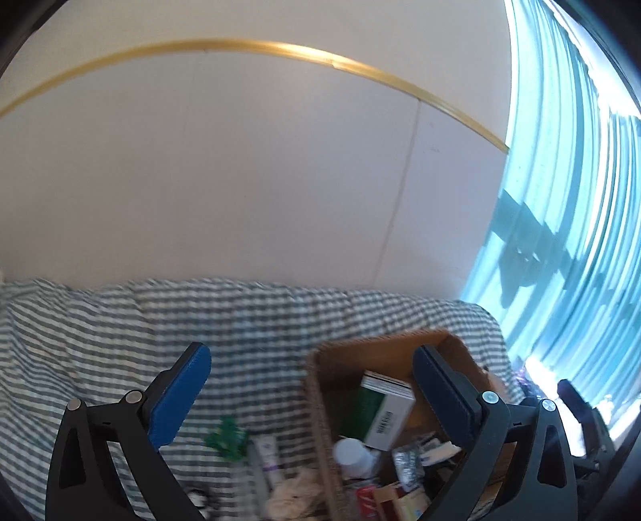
Tell me how far into the scene the grey checked cloth at (120, 341) sits, measured from the camera. Answer in a sentence.
=> The camera sees the grey checked cloth at (120, 341) at a depth of 31.7 centimetres.
Report the depth value at the white tube at (267, 461). Answer in a sentence.
=> Looking through the camera, the white tube at (267, 461) is about 27.8 centimetres away.
If I drew a straight line from the point at (414, 434) to the grey checked cloth at (120, 341), how long would it be? Answer in a sentence.
=> The direct distance between the point at (414, 434) and the grey checked cloth at (120, 341) works out to 52.3 centimetres.
camera to the point at (414, 434) distance pls
Answer in a sentence.
=> The distance between the lens and the point at (414, 434) is 32.5 centimetres.
I want to know how far the point at (223, 79) is from the camera. Answer in a sentence.
=> The estimated depth of the point at (223, 79) from the camera is 28.3 centimetres.
Along the viewing direction, how far away is the point at (242, 381)? Answer in a sentence.
=> The range from the camera to the point at (242, 381) is 37.1 centimetres.
How far is the point at (223, 201) from where the picture was taken? Answer in a sentence.
=> From where the picture was taken, the point at (223, 201) is about 38.7 centimetres away.
